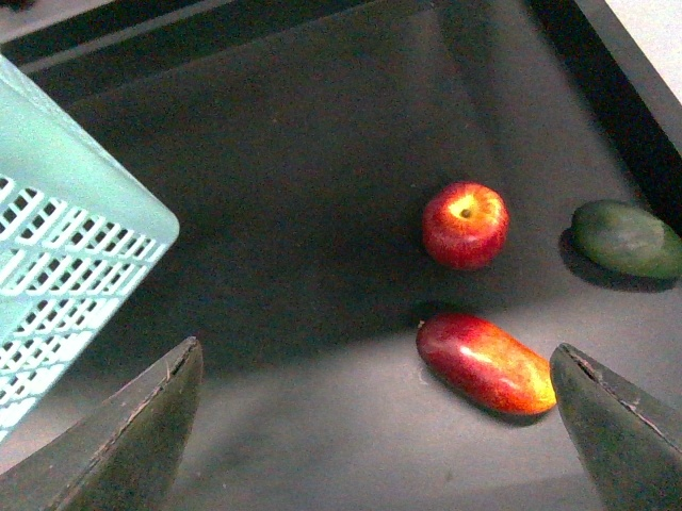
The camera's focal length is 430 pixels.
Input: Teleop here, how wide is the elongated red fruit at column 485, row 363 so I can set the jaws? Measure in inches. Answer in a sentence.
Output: The true width of the elongated red fruit at column 485, row 363 is 2.4 inches.
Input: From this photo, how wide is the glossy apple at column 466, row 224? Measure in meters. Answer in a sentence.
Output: The width across the glossy apple at column 466, row 224 works out to 0.077 meters.
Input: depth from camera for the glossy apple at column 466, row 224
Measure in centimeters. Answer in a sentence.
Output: In this image, the depth of the glossy apple at column 466, row 224 is roughly 38.0 centimeters.
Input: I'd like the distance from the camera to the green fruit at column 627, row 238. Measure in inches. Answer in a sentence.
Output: Seen from the camera, the green fruit at column 627, row 238 lies at a depth of 14.1 inches.
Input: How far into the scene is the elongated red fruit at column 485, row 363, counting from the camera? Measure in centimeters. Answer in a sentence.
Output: In camera coordinates, the elongated red fruit at column 485, row 363 has a depth of 34.1 centimeters.
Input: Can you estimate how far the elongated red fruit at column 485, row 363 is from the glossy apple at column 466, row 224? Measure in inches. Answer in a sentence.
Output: The distance from the glossy apple at column 466, row 224 to the elongated red fruit at column 485, row 363 is 4.8 inches.
